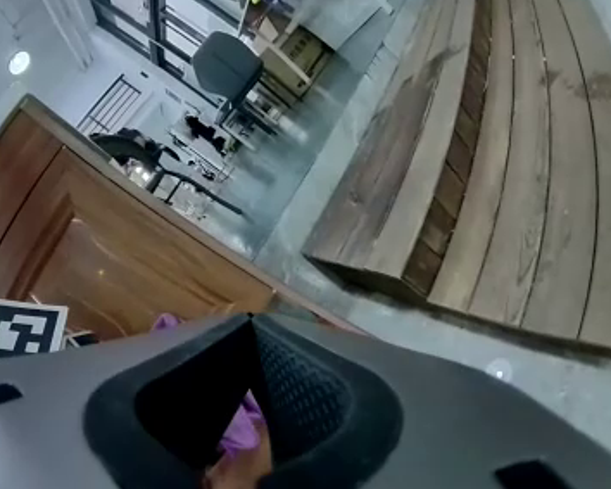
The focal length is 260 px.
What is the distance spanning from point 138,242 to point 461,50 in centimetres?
85.0

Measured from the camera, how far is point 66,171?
0.605ft

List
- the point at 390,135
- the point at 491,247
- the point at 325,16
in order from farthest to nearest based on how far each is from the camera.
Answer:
the point at 325,16 → the point at 390,135 → the point at 491,247

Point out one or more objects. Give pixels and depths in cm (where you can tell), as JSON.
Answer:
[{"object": "platform", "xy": [520, 154]}, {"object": "cabinet", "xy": [81, 249], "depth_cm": 20.7}]

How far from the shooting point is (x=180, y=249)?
247 millimetres

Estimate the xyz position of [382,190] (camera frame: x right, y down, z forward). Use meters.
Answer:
(0.175, -0.115, 0.578)

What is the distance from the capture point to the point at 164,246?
24.0 cm

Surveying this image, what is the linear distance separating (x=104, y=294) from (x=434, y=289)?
0.505 meters

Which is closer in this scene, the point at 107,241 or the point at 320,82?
the point at 107,241

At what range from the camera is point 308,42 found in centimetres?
181.1

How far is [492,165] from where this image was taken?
47.6 centimetres

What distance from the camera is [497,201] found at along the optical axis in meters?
0.440

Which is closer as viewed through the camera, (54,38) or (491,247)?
(491,247)

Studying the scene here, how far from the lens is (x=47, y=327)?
0.441ft

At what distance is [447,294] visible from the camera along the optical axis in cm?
44.8

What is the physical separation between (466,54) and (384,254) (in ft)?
1.859

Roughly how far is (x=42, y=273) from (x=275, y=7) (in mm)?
2230

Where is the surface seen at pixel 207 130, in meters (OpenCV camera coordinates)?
(-1.889, -2.218, 4.522)
